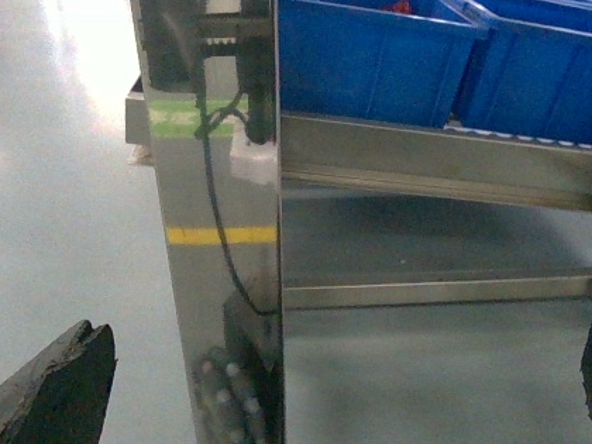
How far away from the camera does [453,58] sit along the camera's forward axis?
0.820 m

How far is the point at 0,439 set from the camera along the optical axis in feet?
0.231

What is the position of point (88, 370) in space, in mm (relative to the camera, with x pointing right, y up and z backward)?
(-33, -24, -90)

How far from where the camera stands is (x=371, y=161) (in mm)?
848

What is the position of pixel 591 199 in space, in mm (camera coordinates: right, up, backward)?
(480, 37, -912)

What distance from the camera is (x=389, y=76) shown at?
83.2 cm

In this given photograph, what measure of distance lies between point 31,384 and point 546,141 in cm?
93.8

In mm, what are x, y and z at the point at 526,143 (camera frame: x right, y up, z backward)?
(353, 122, -859)

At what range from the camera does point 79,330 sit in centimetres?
9.4

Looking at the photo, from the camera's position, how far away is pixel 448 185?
879 mm

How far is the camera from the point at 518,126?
0.898m

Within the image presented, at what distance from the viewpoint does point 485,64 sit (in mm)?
833

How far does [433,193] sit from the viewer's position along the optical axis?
2.906 ft
